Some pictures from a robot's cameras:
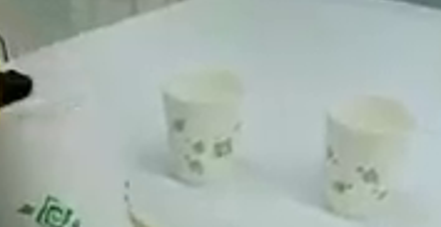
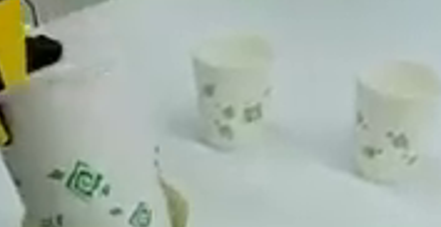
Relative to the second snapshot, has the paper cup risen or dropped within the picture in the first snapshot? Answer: Dropped.
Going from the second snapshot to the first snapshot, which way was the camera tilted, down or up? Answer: Up.
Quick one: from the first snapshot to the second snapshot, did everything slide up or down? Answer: Up.
